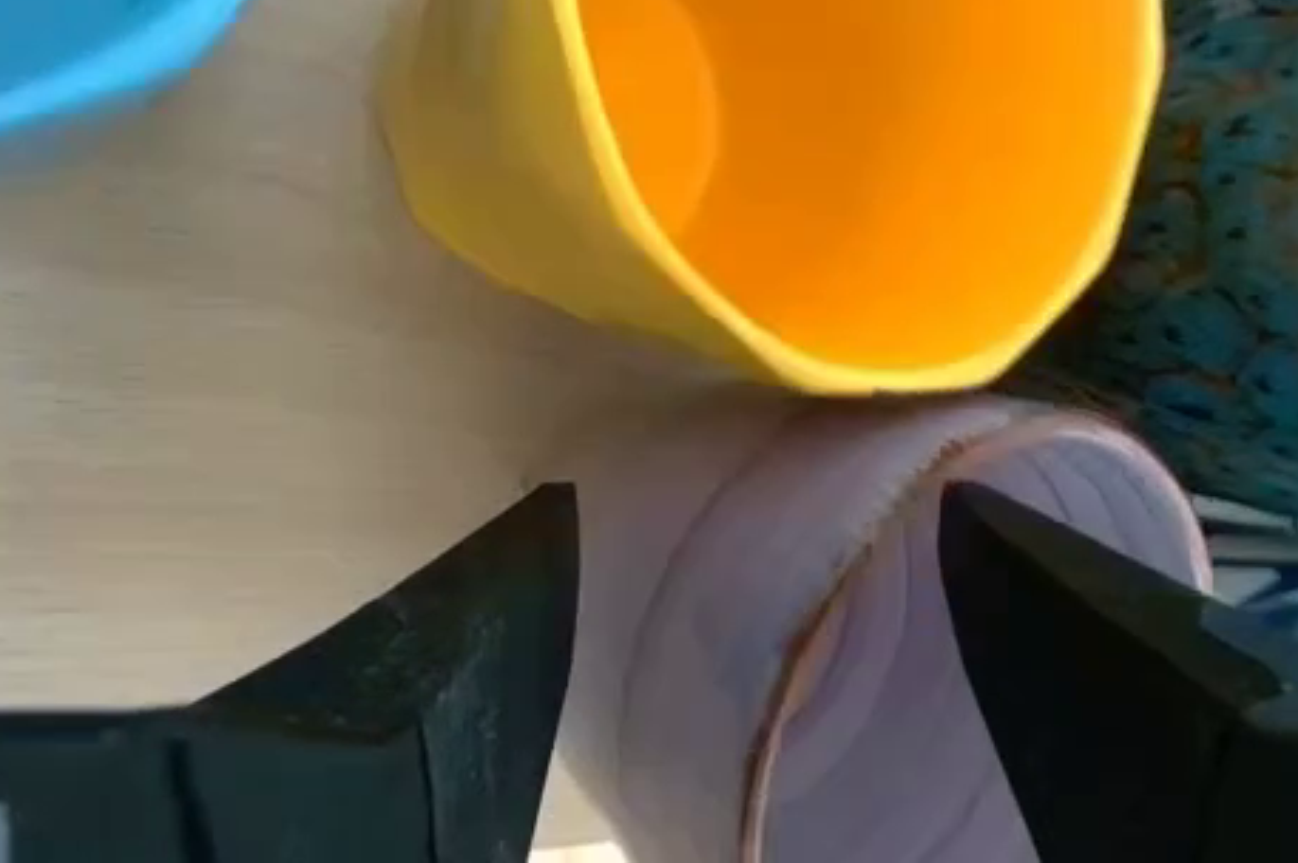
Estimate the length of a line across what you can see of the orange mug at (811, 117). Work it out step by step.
Actual size ≈ 12.3 cm
Endpoints: (382, 117), (1146, 117)
Size in the image = 1146 − 382 = 764 px
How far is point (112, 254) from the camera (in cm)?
14.4
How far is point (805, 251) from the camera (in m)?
0.156
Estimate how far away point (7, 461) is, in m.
0.139
